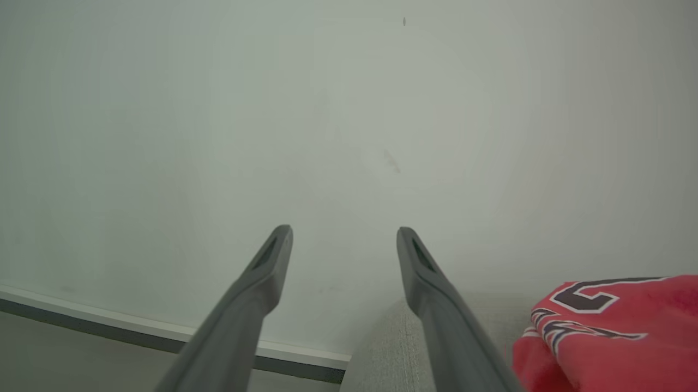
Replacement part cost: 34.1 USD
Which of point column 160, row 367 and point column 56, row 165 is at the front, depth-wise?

Point column 56, row 165

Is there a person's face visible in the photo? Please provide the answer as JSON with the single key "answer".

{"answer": "no"}

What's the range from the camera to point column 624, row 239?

37.0 centimetres

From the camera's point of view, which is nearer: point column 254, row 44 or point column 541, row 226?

Point column 254, row 44

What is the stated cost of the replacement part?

The stated cost of the replacement part is 34.1 USD.

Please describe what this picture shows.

The picture shows two grey gripper fingers in front of a plain pale wall, with a grey textured object at the bottom and a piece of red fabric in the lower right corner.

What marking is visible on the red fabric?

The red fabric bears black markings outlined in white.

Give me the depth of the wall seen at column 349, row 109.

32.9 centimetres

